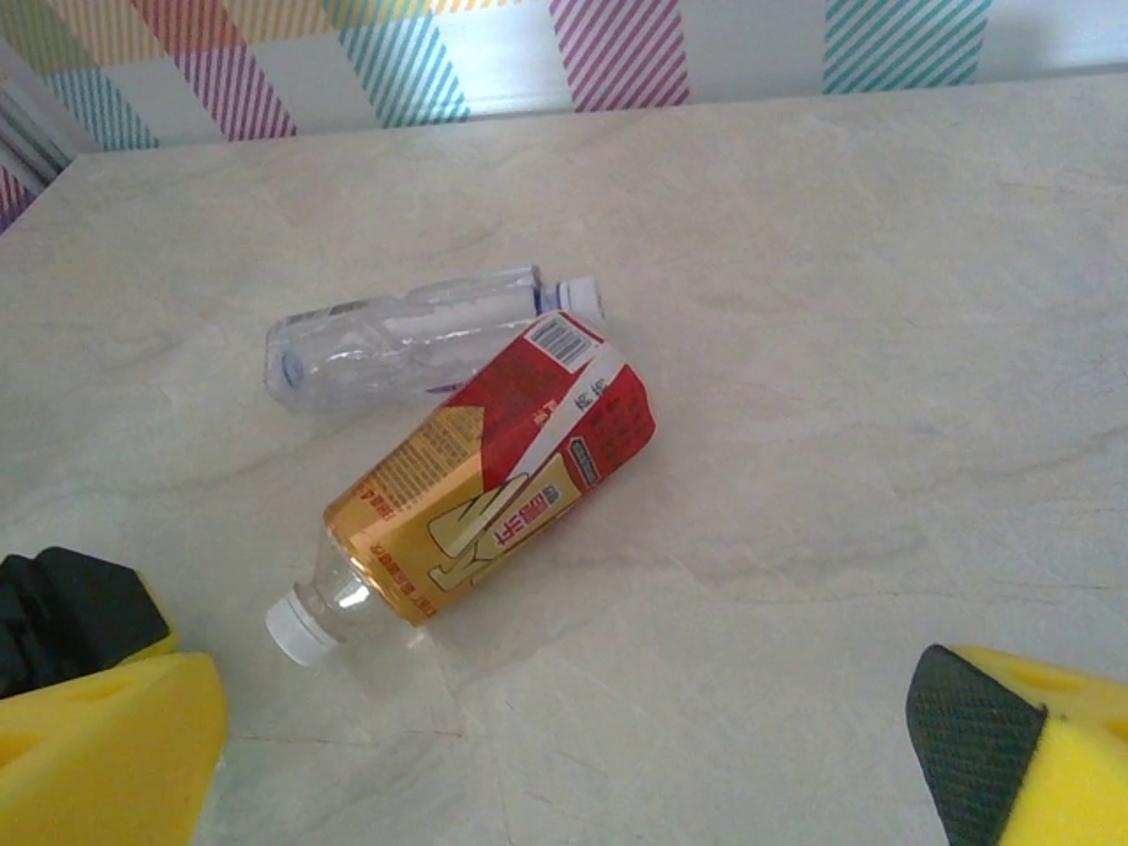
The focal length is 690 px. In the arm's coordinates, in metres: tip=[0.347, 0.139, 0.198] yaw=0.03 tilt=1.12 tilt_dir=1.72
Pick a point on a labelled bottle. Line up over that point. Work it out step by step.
Labelled bottle: pixel (358, 353)
Where the gripper would land: (695, 841)
Gap right in the picture: about -0.143 m
Gap up in the picture: about 0.219 m
Picture right, in the arm's axes = (cos(yaw), sin(yaw)) = (cos(0.03), sin(0.03)) = (1.000, 0.030)
Picture up, in the arm's axes = (-sin(yaw), cos(yaw)) = (-0.030, 1.000)
Move = gap right * picture right + gap up * picture up = -0.143 * (1.000, 0.030) + 0.219 * (-0.030, 1.000) = (-0.150, 0.215) m
Goal = tip + move = (0.347, 0.139) + (-0.150, 0.215) = (0.197, 0.354) m
Length of the move = sqrt((-0.150)^2 + 0.215^2) = 0.262 m
Lined up before moving (within 0.02 m)? 0.262 >= 0.02, so no
